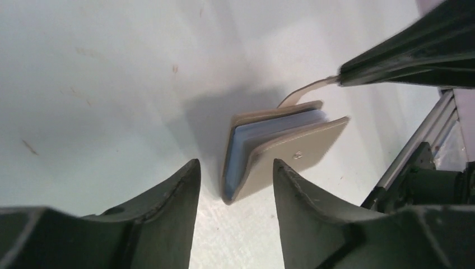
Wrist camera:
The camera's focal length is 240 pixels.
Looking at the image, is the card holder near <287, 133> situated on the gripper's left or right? Right.
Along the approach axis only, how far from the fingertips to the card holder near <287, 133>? 1.3 in.
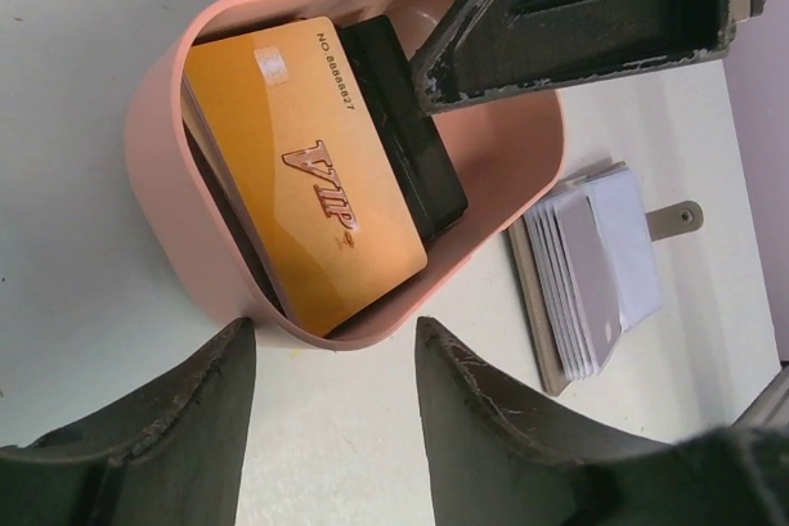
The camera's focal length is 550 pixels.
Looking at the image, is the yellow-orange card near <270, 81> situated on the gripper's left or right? Left.
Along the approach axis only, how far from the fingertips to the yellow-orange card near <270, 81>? 2.3 in.
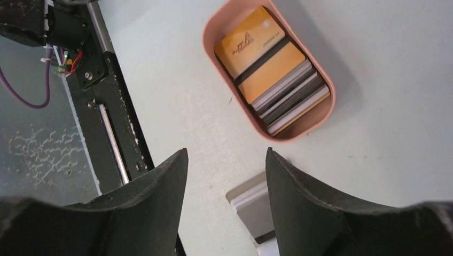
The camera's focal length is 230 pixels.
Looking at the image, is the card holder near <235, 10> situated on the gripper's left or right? Right.
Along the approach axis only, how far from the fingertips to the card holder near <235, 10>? 9.0 in.
